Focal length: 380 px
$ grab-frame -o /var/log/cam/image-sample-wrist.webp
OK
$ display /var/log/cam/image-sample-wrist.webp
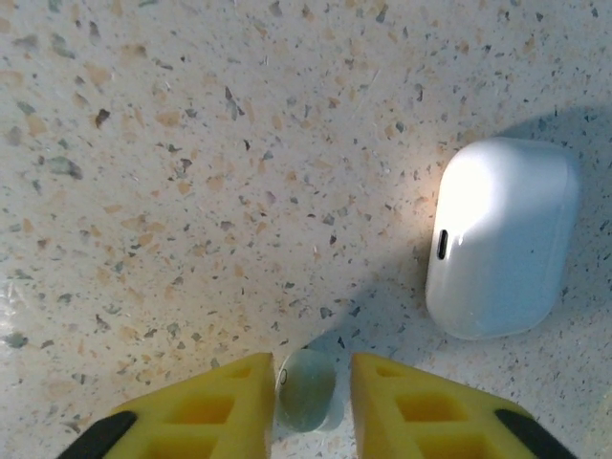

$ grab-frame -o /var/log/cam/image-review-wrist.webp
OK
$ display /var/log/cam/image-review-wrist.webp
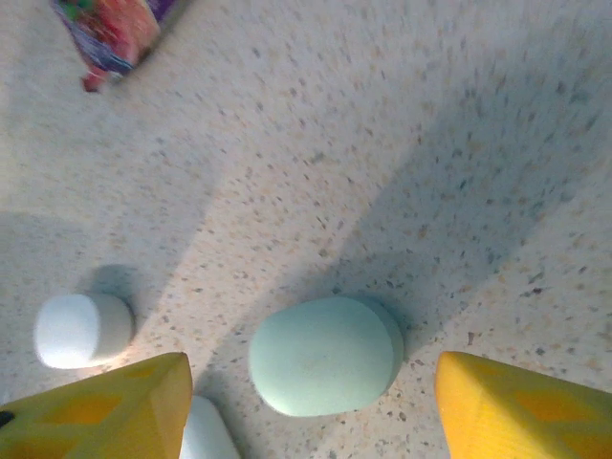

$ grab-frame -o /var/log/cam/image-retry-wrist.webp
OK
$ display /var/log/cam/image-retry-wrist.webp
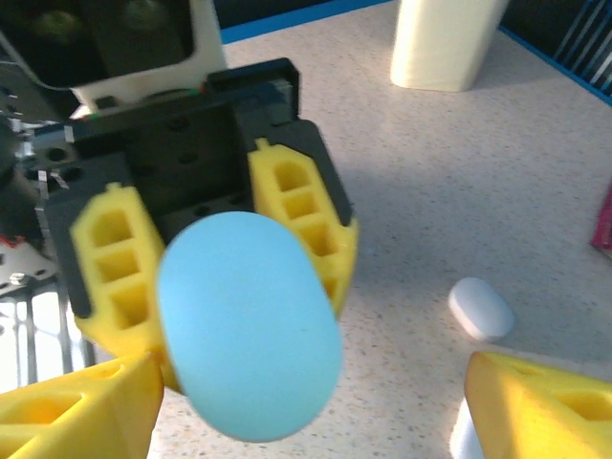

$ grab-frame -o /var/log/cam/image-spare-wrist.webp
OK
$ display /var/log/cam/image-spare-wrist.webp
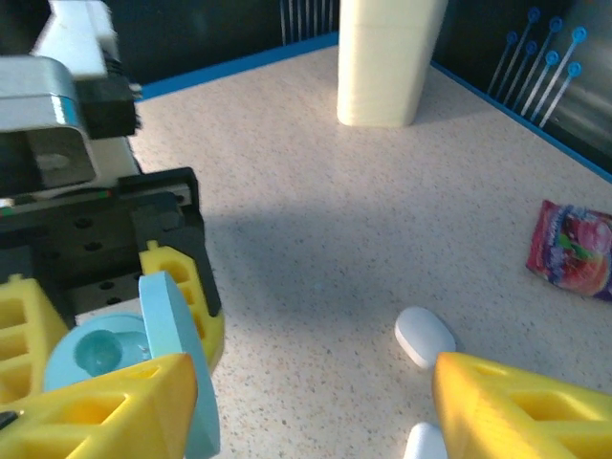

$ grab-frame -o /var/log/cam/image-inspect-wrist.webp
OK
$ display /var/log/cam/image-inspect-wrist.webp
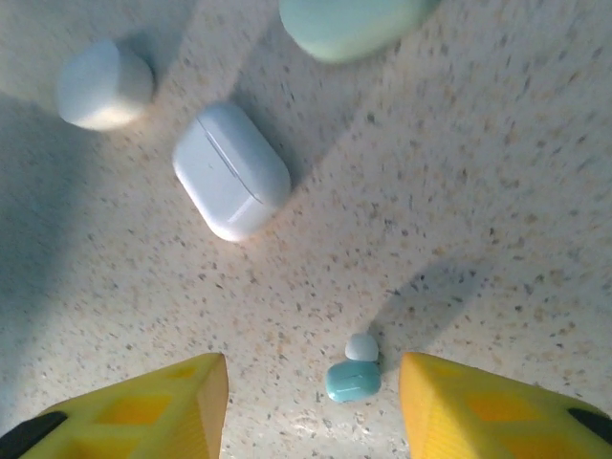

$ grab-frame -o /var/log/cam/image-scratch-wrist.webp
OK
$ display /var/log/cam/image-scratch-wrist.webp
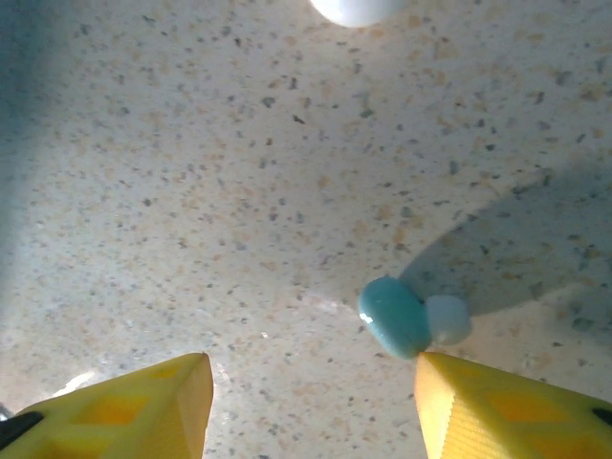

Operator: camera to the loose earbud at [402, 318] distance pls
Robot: approximately 9.6 centimeters
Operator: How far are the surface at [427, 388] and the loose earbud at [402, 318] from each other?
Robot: approximately 1.8 centimeters
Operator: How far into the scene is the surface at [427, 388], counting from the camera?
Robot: approximately 8.4 centimeters
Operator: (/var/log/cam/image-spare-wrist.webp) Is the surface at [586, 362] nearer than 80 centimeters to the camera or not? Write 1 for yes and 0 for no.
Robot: 1
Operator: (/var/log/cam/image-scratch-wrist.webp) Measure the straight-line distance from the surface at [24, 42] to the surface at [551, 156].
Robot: approximately 22.1 centimeters
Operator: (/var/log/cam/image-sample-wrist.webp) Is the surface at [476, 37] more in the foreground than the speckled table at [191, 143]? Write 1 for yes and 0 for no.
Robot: 0
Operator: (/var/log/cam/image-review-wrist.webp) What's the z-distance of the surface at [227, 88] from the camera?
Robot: approximately 20.6 centimeters
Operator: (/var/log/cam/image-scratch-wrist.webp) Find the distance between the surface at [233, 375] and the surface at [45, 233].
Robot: approximately 13.8 centimeters
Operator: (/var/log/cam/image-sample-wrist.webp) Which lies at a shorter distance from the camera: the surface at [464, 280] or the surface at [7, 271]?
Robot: the surface at [7, 271]
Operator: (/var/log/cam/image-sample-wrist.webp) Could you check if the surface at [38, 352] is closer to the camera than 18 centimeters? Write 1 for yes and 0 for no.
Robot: 1
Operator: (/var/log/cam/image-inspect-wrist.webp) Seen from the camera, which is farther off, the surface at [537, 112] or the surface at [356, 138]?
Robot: the surface at [356, 138]
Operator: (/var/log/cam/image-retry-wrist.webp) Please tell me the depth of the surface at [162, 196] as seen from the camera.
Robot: approximately 14.7 centimeters
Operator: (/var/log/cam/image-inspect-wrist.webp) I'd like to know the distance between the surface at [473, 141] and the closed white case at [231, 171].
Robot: approximately 9.2 centimeters
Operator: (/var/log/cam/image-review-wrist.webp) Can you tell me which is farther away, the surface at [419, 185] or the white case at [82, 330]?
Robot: the white case at [82, 330]
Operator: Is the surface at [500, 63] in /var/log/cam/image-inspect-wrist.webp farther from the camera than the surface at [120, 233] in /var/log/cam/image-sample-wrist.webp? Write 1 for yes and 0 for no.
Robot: 1
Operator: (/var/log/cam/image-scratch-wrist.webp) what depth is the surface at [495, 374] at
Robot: approximately 7.6 centimeters
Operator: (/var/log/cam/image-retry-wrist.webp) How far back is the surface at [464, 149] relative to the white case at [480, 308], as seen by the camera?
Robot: approximately 14.5 centimeters
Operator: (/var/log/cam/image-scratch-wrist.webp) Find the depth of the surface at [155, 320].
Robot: approximately 16.3 centimeters
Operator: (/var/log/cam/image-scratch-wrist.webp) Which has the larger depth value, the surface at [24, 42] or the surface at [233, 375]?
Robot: the surface at [24, 42]
